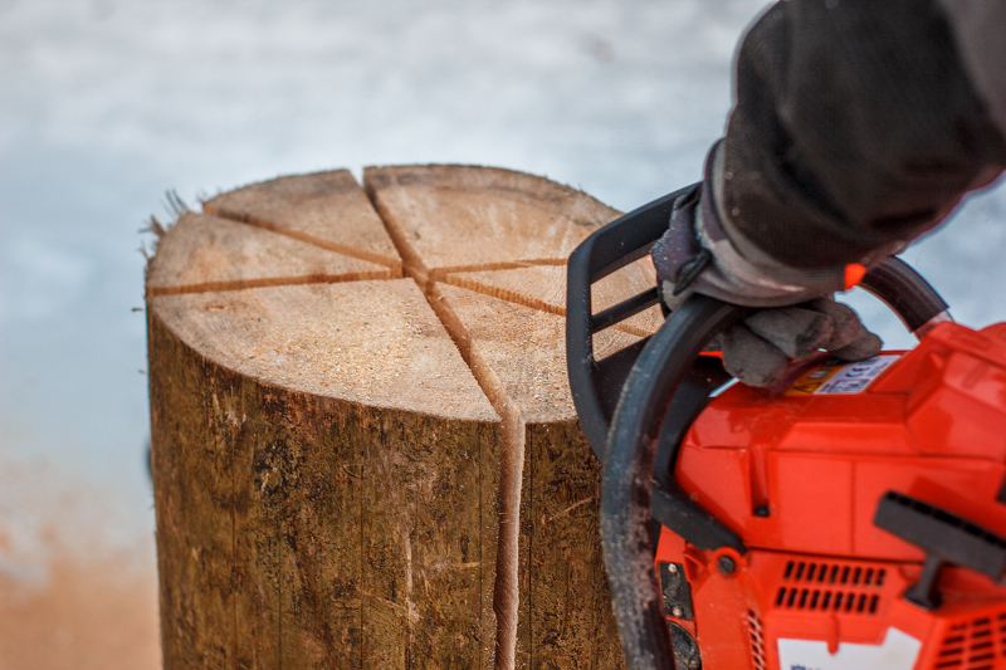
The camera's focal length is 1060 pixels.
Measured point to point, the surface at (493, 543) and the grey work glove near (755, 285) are 24.4 cm apart.
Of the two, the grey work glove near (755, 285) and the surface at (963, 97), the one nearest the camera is the surface at (963, 97).
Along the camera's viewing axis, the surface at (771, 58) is 51.9 cm out.
